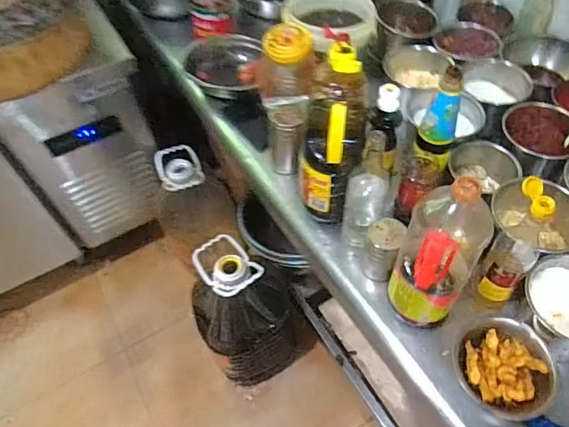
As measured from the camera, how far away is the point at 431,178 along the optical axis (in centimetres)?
79.2

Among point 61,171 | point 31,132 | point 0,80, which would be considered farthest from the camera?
point 61,171

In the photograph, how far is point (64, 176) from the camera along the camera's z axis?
1.366 m

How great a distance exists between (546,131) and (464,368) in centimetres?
55.7

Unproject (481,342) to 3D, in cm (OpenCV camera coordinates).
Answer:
(30.5, 19.9, 69.0)

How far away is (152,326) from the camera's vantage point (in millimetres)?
1553

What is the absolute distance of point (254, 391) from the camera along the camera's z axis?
1.428 metres

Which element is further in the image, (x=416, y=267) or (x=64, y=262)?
(x=64, y=262)

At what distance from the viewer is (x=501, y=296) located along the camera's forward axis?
2.414 ft

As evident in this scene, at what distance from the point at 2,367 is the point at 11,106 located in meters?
0.864

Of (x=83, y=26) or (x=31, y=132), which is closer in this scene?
(x=83, y=26)

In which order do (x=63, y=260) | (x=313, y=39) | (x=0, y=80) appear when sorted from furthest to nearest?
(x=63, y=260) → (x=0, y=80) → (x=313, y=39)

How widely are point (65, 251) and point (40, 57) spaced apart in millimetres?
722

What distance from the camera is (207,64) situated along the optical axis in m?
1.115

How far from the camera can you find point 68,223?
150.6 centimetres

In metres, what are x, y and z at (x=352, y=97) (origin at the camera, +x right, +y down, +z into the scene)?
(0.101, -0.170, 0.671)

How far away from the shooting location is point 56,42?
1.079m

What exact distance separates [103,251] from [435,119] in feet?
4.163

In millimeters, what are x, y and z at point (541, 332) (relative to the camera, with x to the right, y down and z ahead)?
(397, 184, 680)

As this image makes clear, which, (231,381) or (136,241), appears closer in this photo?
(231,381)

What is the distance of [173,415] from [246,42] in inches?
41.89

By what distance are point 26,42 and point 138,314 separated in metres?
0.878

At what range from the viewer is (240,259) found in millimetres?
1160
